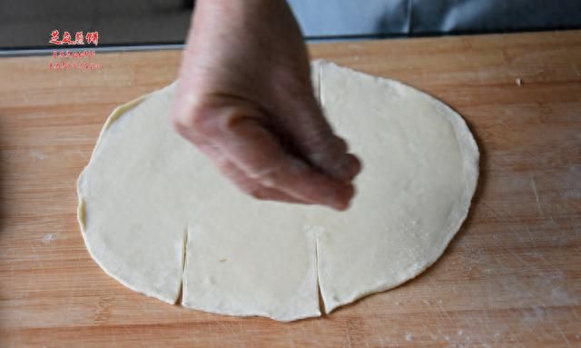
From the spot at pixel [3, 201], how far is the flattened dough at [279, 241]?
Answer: 0.231 m
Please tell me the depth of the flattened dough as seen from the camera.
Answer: 0.733 m
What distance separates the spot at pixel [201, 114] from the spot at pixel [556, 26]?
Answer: 0.418 m
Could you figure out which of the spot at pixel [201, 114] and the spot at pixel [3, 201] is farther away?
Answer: The spot at pixel [3, 201]
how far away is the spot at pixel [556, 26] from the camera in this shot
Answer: 0.859 m
